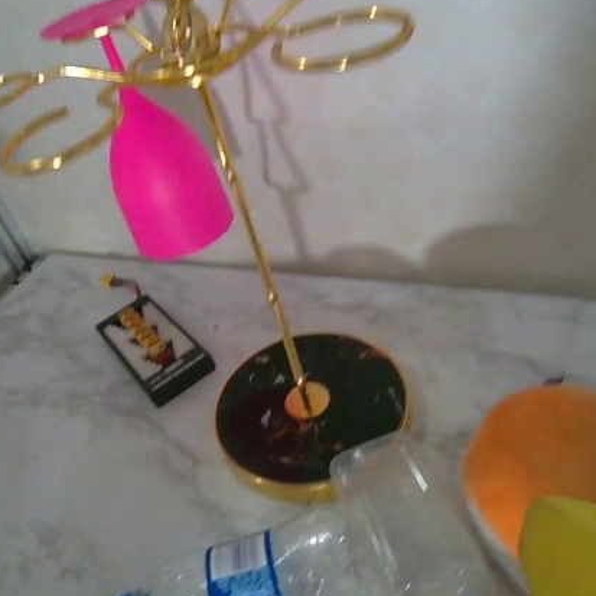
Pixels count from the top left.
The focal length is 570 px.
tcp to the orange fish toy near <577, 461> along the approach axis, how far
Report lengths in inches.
6.1 in

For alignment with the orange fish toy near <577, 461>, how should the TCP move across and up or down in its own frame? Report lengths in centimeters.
right: 16.7 cm and down: 11.5 cm

